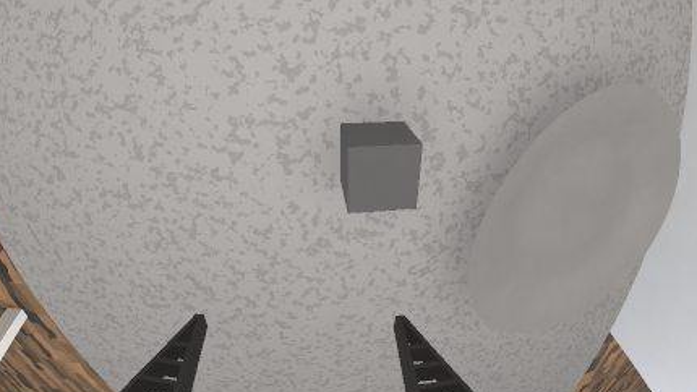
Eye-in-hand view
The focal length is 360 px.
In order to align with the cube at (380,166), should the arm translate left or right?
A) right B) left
A)
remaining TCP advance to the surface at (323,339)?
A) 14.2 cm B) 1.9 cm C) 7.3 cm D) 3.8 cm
C)
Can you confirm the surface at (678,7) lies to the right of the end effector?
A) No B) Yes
B)
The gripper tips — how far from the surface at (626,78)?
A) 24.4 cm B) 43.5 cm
A)
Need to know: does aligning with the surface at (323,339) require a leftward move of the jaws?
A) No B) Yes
A)
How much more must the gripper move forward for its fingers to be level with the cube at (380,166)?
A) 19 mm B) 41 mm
B)
